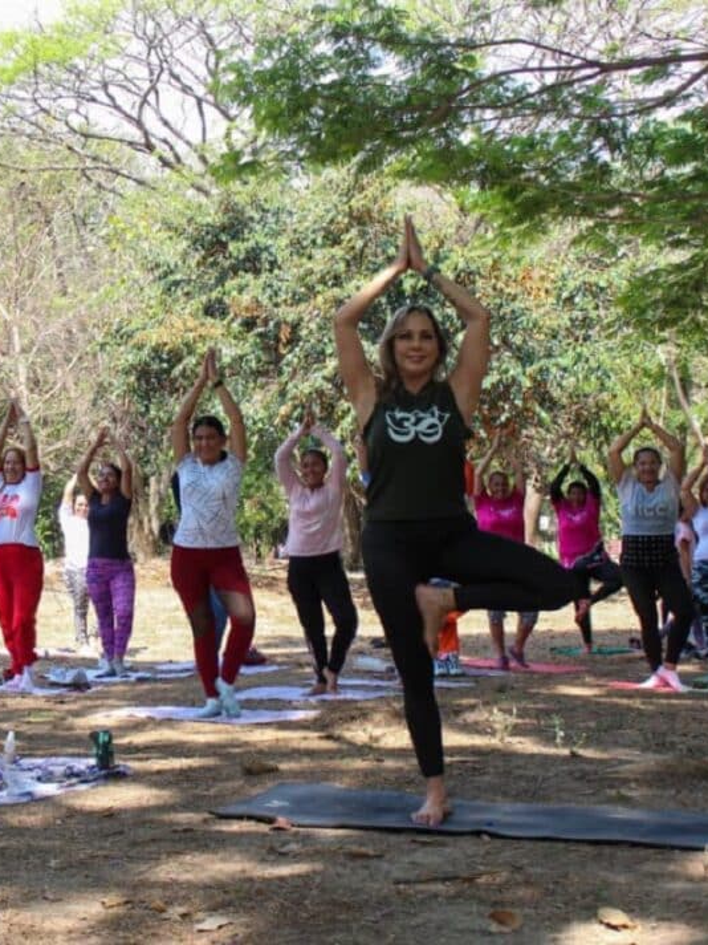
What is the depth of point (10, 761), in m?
7.379
